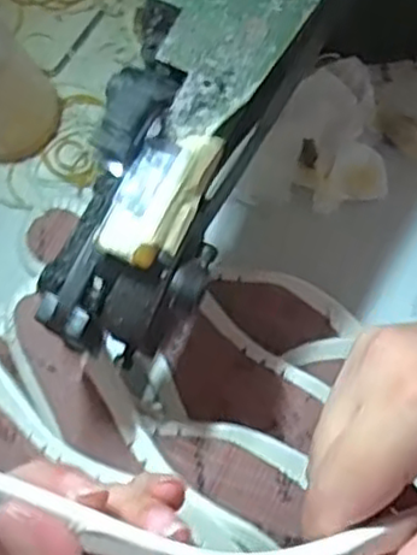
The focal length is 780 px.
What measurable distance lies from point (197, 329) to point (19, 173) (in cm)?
16.4

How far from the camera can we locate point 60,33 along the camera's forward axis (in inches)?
20.08

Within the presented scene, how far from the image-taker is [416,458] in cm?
23.3

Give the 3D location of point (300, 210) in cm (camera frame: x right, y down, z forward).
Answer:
(5.6, -4.1, 47.5)

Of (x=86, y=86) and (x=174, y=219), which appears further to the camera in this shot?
(x=86, y=86)

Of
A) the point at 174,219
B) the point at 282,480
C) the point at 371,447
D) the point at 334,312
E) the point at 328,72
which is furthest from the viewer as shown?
the point at 328,72

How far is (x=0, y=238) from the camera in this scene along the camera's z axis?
1.552 ft

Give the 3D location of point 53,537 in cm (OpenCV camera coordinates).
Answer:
(-4.3, 7.2, 22.7)

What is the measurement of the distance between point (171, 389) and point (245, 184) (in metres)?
0.135

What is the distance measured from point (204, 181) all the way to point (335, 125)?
20.2cm

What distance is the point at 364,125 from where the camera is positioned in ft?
1.591

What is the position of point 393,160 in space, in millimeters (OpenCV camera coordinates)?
(115, -73, 481)

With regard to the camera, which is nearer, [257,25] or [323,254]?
[257,25]

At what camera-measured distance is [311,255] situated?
1.574ft

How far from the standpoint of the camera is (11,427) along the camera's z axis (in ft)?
1.219

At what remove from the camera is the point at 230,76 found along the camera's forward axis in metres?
0.302

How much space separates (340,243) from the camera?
1.575 ft

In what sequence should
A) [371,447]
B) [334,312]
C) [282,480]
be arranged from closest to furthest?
1. [371,447]
2. [282,480]
3. [334,312]

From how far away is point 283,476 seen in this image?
1.217 feet

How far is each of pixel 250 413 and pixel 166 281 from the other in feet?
0.418

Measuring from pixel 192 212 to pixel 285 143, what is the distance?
181 millimetres

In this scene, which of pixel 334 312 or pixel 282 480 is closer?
pixel 282 480

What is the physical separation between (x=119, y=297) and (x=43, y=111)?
219 millimetres
